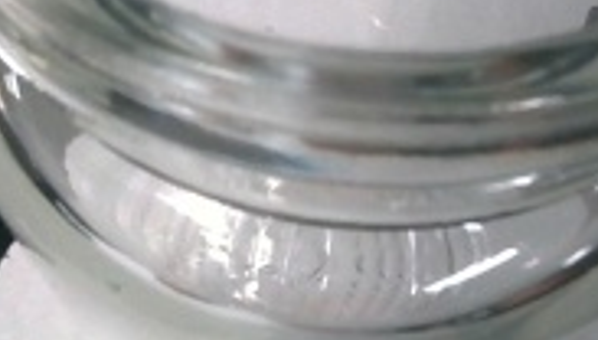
Roughly how far is point (563, 318) from point (472, 129) in the actual scene?
(A) 0.5 cm (B) 2.2 cm (C) 1.0 cm
=> (B) 2.2 cm
How far away does point (4, 230) sit from the point where this was shot?
(A) 2.1 cm (B) 4.5 cm (C) 9.4 cm
=> (C) 9.4 cm
Distance of point (361, 116) from camera < 10 cm?
(A) No (B) Yes
=> (B) Yes
depth of point (191, 318)
(A) 12.9 cm (B) 22.7 cm (C) 7.3 cm (D) 4.2 cm
=> (C) 7.3 cm
Estimate depth: point (481, 109).
(A) 8.0 cm (B) 2.2 cm (C) 4.2 cm
=> (A) 8.0 cm
What's the 3D distance point (191, 318) to point (481, 109)?
(A) 3.9 cm (B) 1.9 cm
=> (A) 3.9 cm
Any idea how far point (361, 116) is from point (4, 230)?
(A) 3.1 cm (B) 2.0 cm (C) 8.1 cm (D) 5.0 cm
=> (D) 5.0 cm
Compute the depth of point (563, 318) in camera coordinates.
(A) 7.7 cm (B) 13.2 cm (C) 22.5 cm
=> (A) 7.7 cm
